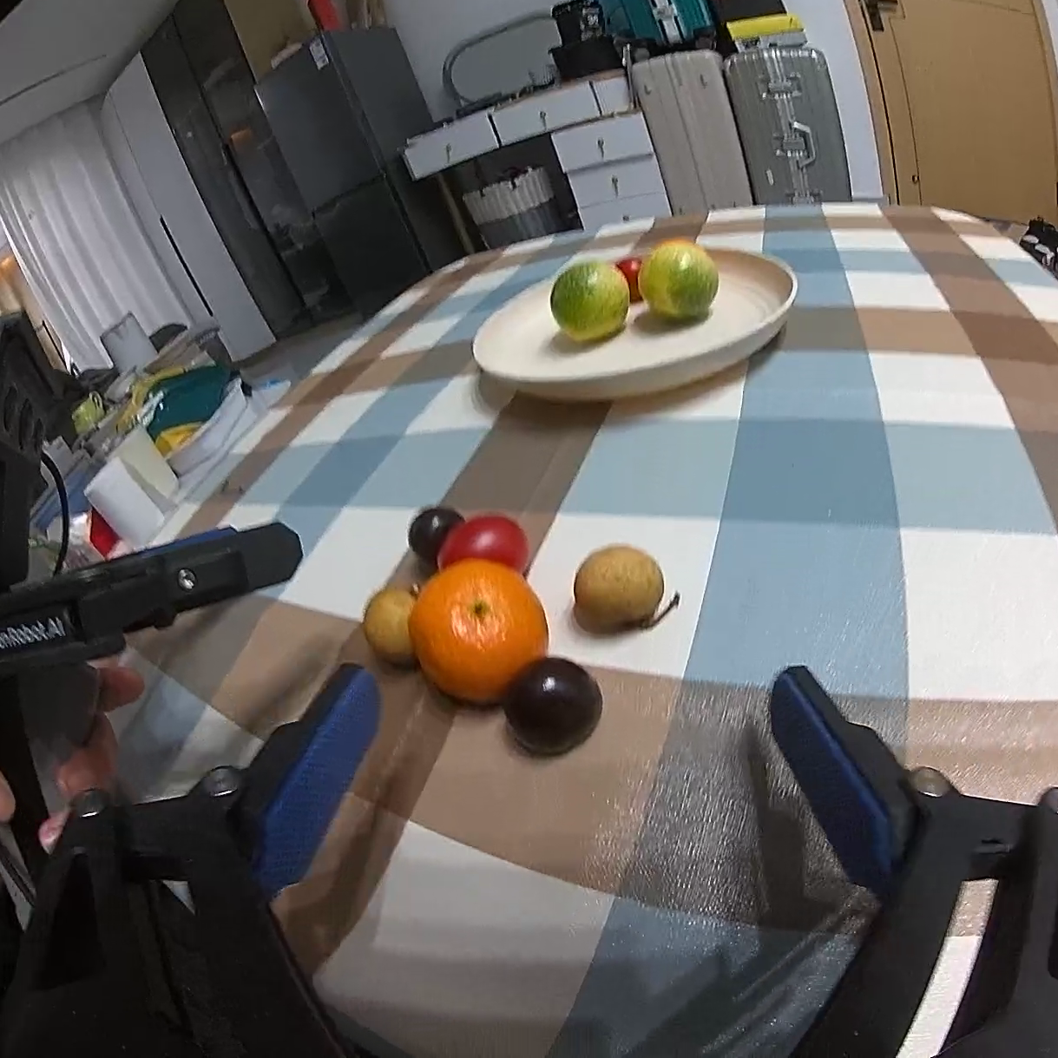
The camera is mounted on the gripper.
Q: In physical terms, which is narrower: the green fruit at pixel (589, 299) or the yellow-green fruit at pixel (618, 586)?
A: yellow-green fruit
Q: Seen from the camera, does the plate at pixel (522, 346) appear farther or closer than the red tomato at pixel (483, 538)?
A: farther
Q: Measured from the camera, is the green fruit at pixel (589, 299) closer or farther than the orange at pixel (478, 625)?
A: farther
